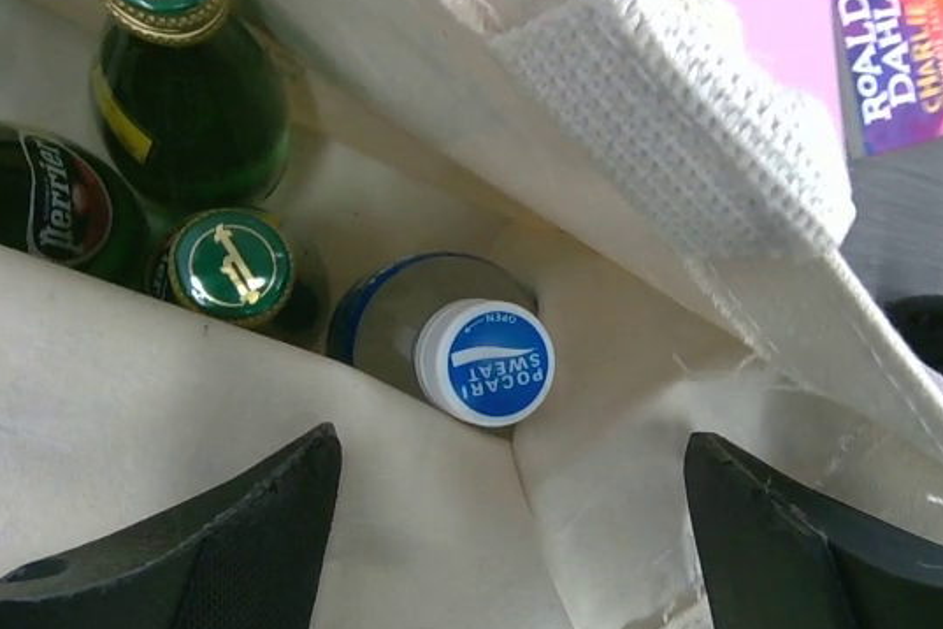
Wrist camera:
Operator: To blur out the green bottle located at (187,88) for privacy, which half of the image can stay sharp, right or left?
Robot: Right
Operator: To pass between the blue-capped bottle located at (445,327) and the green bottle located at (187,88) without going around either, which side of the blue-capped bottle located at (445,327) should the fingers skim past, right or left?
Robot: Left
